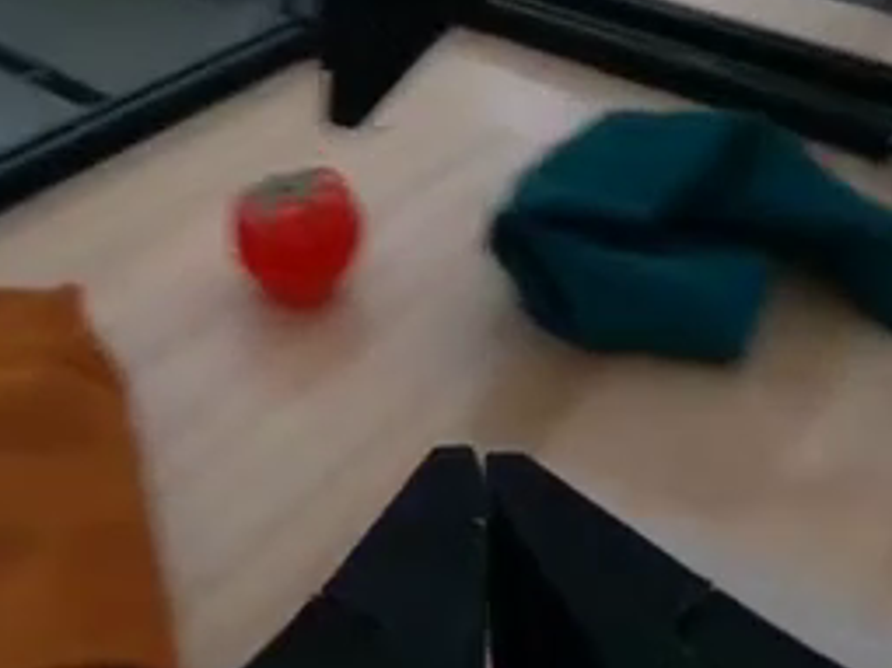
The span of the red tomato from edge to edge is 48 mm.
